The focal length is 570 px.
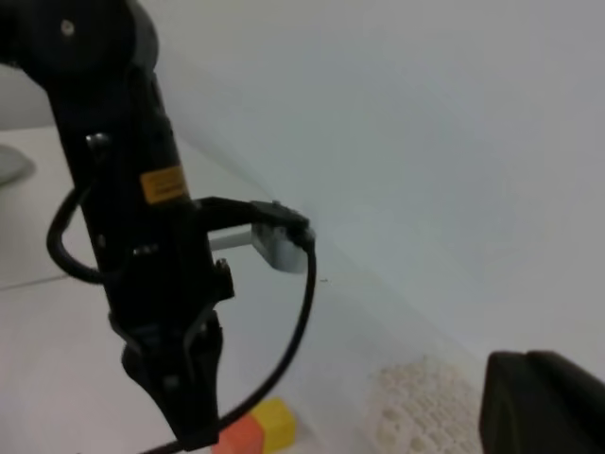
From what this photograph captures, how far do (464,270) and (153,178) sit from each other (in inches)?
17.63

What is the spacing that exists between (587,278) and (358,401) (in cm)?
24.4

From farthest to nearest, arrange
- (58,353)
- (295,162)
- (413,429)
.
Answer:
(295,162)
(58,353)
(413,429)

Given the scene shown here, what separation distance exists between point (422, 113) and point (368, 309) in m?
0.248

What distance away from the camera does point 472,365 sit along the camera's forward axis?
2.143ft

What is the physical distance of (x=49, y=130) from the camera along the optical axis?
116.0cm

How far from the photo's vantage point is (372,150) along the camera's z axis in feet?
2.473

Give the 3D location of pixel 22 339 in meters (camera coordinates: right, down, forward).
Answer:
(-0.291, 0.103, 0.626)

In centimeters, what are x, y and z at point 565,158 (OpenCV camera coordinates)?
(24.6, -7.7, 52.1)

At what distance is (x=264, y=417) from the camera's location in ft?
1.733

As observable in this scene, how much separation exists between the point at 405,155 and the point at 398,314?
199 mm

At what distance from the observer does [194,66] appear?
1106 mm

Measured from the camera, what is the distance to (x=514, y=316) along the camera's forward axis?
61.0 cm

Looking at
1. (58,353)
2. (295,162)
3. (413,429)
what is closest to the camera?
(413,429)

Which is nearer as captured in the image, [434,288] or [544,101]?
[544,101]

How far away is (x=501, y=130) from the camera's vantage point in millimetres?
586

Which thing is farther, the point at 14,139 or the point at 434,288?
the point at 14,139

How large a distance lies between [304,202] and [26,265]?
406 mm

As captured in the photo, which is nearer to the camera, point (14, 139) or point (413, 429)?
point (413, 429)

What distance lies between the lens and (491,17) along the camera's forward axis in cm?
54.9

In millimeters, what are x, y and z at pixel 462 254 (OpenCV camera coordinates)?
(195, 13, 661)

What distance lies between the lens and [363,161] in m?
0.775

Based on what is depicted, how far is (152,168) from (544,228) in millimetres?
401
